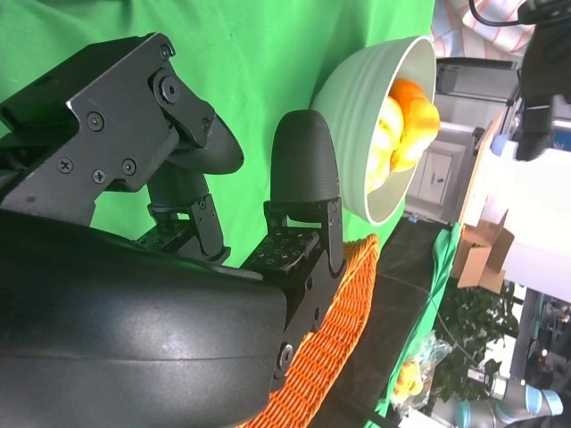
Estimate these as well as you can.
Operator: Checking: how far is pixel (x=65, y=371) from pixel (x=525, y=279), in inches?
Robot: 121.0 inches
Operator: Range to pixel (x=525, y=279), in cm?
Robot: 251.3 centimetres
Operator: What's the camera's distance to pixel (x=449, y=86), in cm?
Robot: 110.2 centimetres
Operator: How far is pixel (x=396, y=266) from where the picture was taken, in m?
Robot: 1.241 metres
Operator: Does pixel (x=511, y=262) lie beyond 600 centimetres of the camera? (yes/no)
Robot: no
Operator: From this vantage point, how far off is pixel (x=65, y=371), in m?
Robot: 0.043 metres
